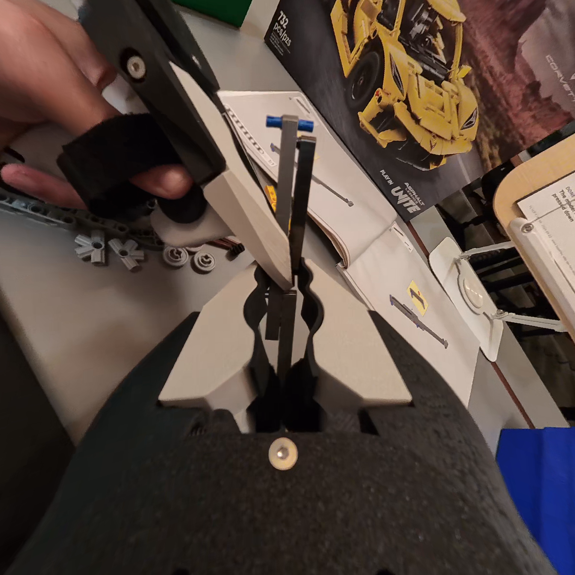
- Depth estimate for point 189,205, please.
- 11 centimeters
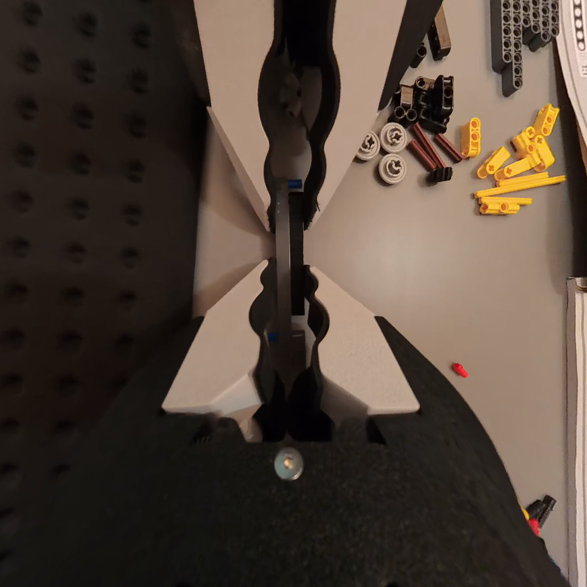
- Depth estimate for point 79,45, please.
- 12 centimeters
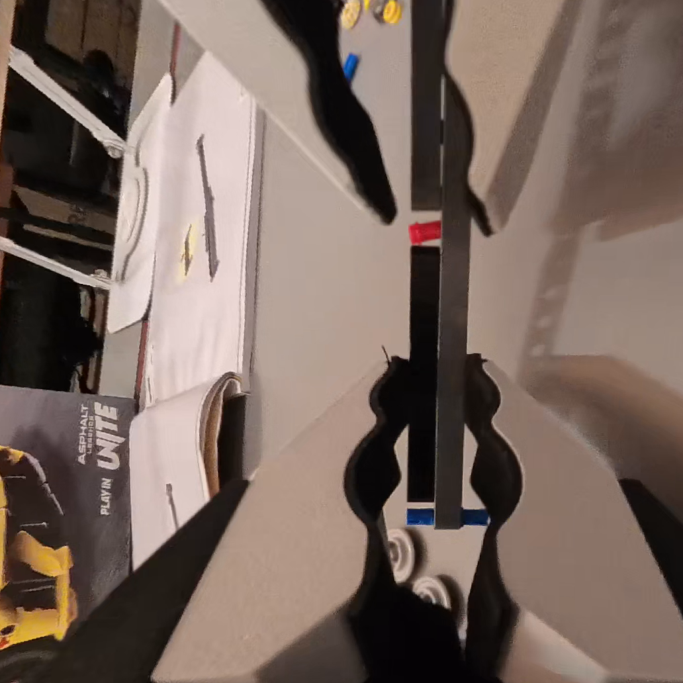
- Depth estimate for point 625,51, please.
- 14 centimeters
